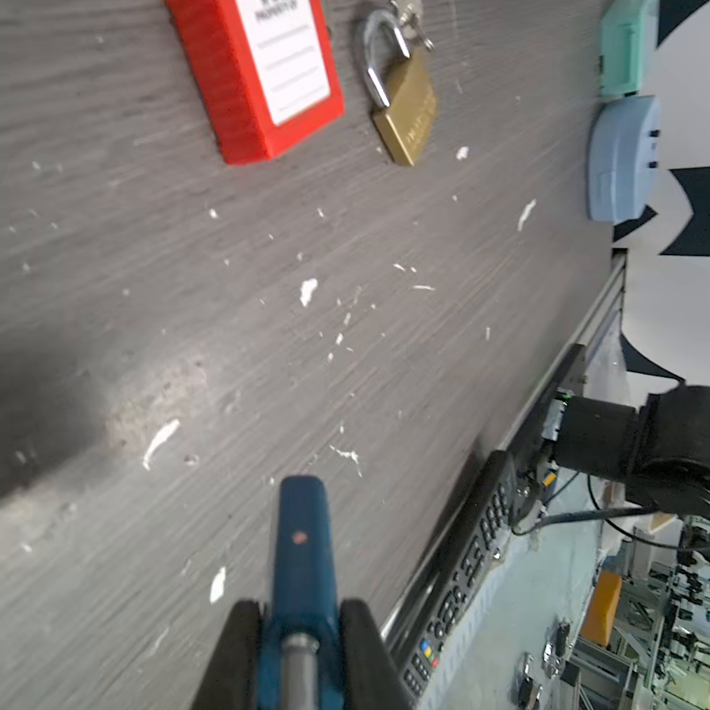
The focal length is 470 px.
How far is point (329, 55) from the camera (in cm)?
14.0
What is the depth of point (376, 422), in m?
0.23
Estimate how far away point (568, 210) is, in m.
0.41
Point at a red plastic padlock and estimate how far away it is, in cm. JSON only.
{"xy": [248, 15], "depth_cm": 11.8}
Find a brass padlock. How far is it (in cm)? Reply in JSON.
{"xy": [407, 99], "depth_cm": 19.1}
